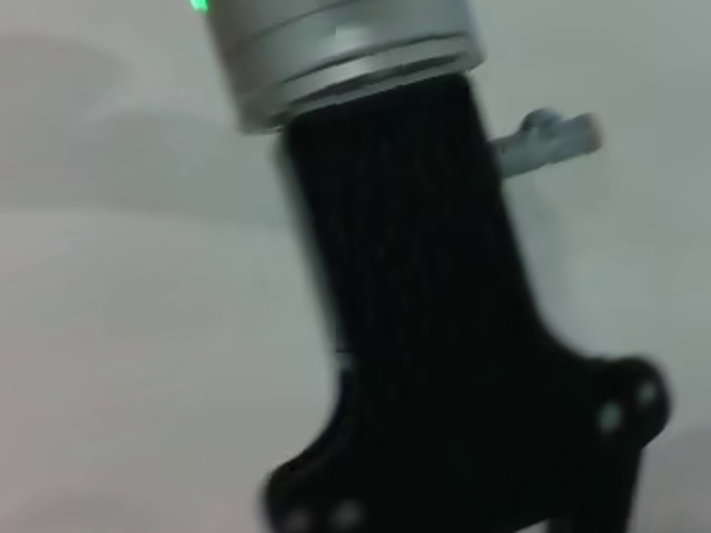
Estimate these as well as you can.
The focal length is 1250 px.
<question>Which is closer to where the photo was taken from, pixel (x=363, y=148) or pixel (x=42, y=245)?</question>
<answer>pixel (x=363, y=148)</answer>
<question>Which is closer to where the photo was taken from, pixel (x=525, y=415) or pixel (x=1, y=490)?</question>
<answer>pixel (x=525, y=415)</answer>
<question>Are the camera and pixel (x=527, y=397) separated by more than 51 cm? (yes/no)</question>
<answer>no</answer>
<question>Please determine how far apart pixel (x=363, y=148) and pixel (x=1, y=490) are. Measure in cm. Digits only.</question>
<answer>18.0</answer>
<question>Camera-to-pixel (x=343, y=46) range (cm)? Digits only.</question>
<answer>25.3</answer>
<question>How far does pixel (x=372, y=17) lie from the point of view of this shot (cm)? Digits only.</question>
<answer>25.3</answer>
